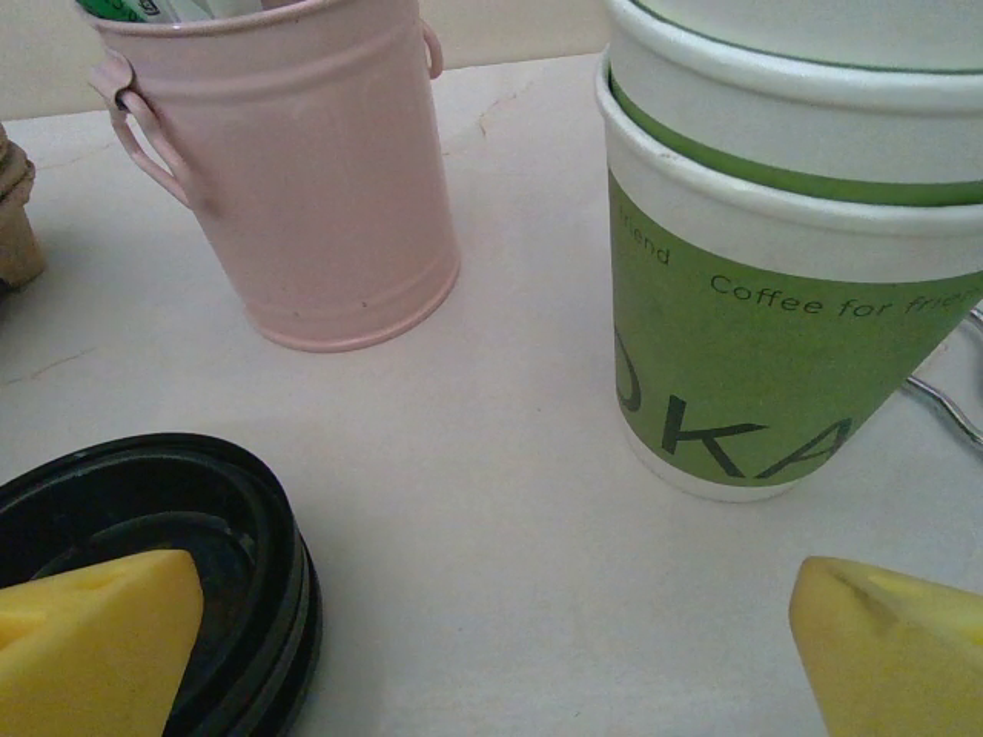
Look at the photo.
to get to the takeout coffee cup near 784,294, which way does the gripper go and how far on each axis
(A) left: 1.9 inches; down: 1.5 inches; forward: 1.1 inches
(B) right: 1.9 inches; down: 1.5 inches; forward: 1.1 inches
(C) right: 1.9 inches; up: 1.5 inches; forward: 1.1 inches
(D) left: 1.9 inches; up: 1.5 inches; forward: 1.1 inches
(C)
